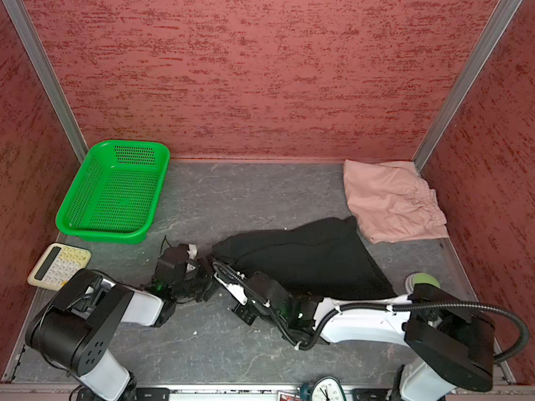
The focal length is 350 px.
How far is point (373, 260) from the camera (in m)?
0.987
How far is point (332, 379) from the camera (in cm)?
74.9
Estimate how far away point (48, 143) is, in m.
1.033
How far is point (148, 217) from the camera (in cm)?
96.7
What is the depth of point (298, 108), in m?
1.085
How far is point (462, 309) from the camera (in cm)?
48.0
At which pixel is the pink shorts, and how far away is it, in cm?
(387, 200), 108.7 cm
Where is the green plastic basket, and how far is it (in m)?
(115, 193), 1.136 m
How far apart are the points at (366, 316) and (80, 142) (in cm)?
104.3
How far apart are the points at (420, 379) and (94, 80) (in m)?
1.070
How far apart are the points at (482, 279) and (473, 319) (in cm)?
58.4
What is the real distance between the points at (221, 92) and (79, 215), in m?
0.566
